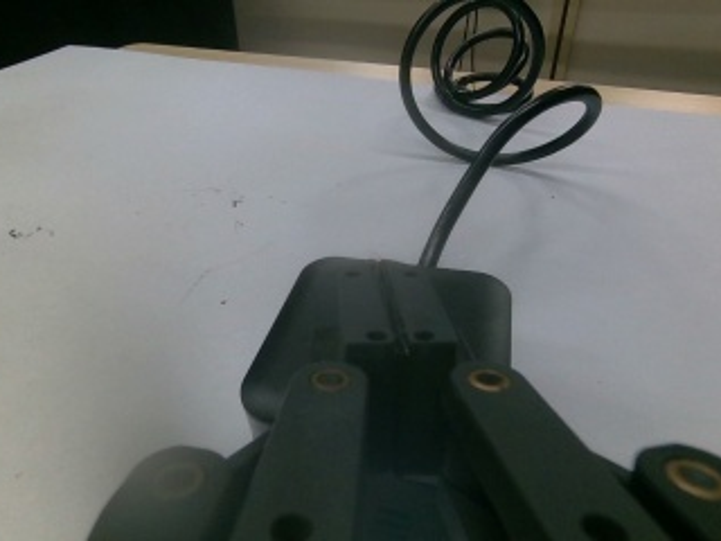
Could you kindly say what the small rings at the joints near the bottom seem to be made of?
Brass-coloured metal
Estimate how far from the lens the adapter at pixel <474, 303> is. Answer in mm. Leave out the unit.
121
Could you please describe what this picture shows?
A dark gripper reaches toward a black, rounded, box-like device with a coiled black cable, resting on a white surface with a few dark marks.
Which sits in front relative to the camera, point <381, 161> or point <203, 298>?
point <203, 298>
Please compare point <348, 267> and point <262, 280> and say which is nearer to the camera.
point <348, 267>
distance point <262, 280> and point <251, 118>
Answer in mm. Leave out the unit.
204
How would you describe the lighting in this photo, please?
Dim, with soft shadows
